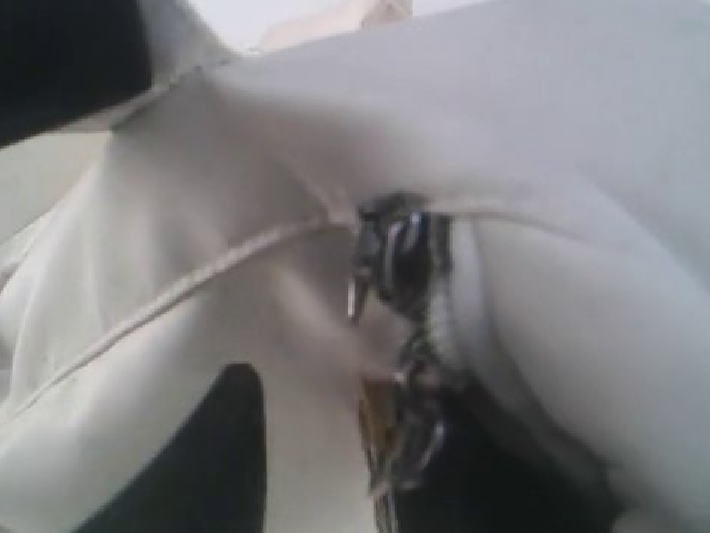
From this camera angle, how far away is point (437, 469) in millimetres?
90

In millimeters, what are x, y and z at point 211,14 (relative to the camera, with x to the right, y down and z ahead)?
(-94, -166, 472)

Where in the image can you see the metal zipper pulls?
(410,262)

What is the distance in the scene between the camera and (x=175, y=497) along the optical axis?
8.0 centimetres

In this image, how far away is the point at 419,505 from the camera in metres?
0.097

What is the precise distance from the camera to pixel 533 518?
7.7 cm

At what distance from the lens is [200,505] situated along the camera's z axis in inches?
3.11

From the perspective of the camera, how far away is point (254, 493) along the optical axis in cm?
10.6

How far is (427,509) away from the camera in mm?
93

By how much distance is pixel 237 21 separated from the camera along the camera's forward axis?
1.498 feet
